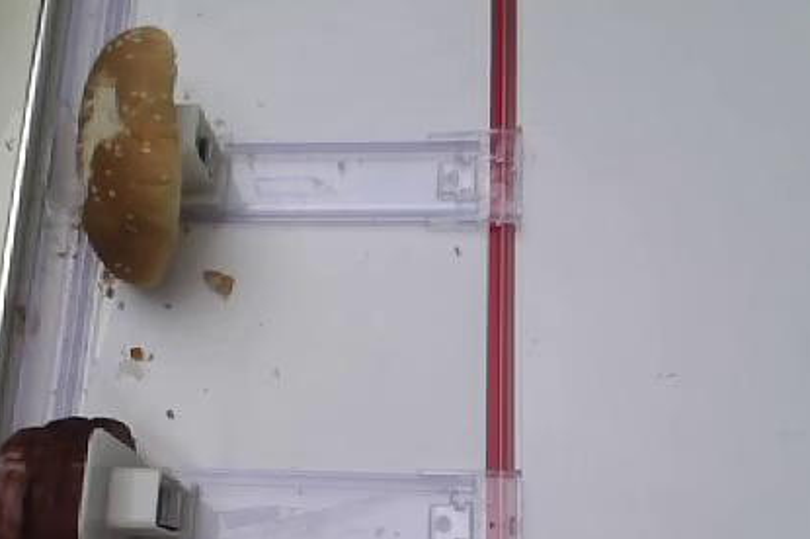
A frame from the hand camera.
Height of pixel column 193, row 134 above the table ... 4.2 cm
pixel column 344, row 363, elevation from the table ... 0.0 cm
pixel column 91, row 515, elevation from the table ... 5.3 cm
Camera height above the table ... 33.9 cm
